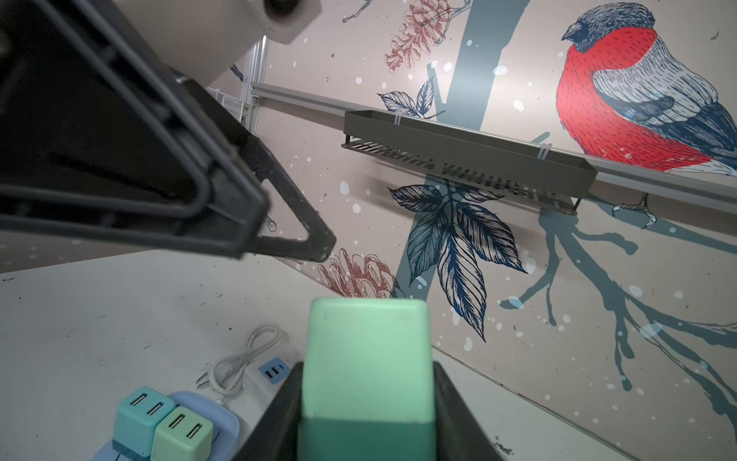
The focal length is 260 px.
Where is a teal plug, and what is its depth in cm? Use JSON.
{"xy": [144, 408], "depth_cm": 22.6}
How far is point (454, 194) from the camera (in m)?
0.57
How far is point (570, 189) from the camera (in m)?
0.34
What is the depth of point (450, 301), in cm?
58.6
